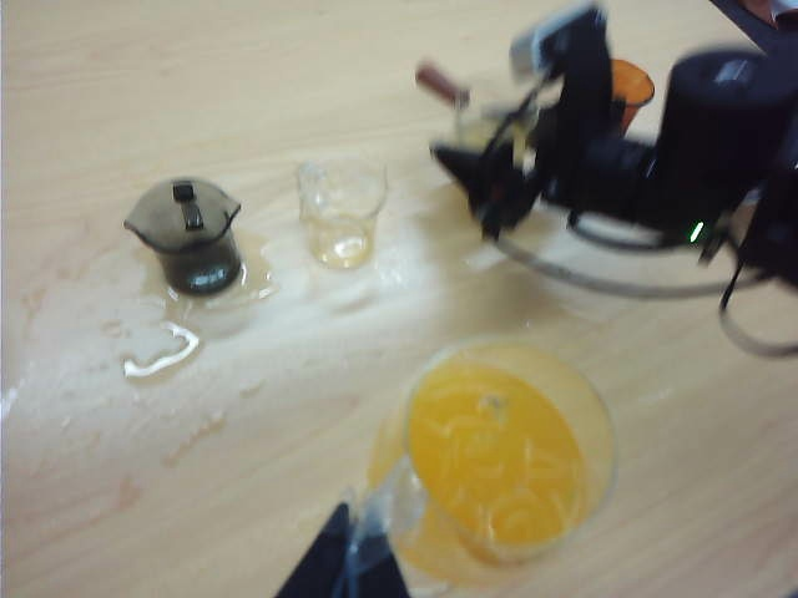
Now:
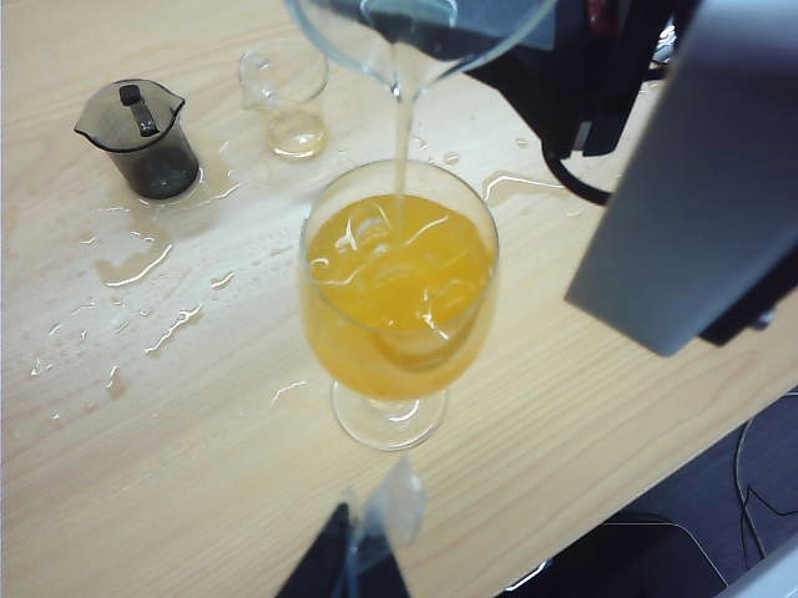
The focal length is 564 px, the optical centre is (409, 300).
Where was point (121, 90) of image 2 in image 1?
[175, 188]
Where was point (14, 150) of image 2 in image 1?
[50, 228]
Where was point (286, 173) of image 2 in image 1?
[325, 281]
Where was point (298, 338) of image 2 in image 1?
[325, 458]
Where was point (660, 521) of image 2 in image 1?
out of view
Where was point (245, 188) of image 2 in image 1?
[283, 292]
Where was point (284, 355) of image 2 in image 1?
[309, 477]
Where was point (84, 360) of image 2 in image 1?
[94, 464]
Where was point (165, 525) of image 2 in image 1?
out of view
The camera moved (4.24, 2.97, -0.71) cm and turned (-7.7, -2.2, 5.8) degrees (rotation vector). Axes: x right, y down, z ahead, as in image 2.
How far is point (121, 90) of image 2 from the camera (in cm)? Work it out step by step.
Match in image 1: (175, 188)
Lens distortion: small
Without the rotation = (175, 188) rotated by (7.7, 2.2, -5.8) degrees = (179, 133)
Shift in x = 179 - 121 = 58 px
Pixels from centre = 179 - 409 = -230 px
Depth = (focal length * move right - pixels from centre * move ahead) / shift = (564 * 4.24 - (-230) * (-0.71)) / 58 = (2391.36 - 163.3) / 58 = 2228.06 / 58 = 38.4 cm
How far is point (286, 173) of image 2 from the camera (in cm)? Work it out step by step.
Match in image 1: (325, 281)
Lens distortion: small
Without the rotation = (325, 281) rotated by (7.7, 2.2, -5.8) degrees = (341, 212)
Shift in x = 341 - 286 = 55 px
Pixels from centre = 341 - 409 = -68 px
Depth = (focal length * move right - pixels from centre * move ahead) / shift = (564 * 4.24 - (-68) * (-0.71)) / 55 = (2391.36 - 48.28) / 55 = 2343.08 / 55 = 42.6 cm
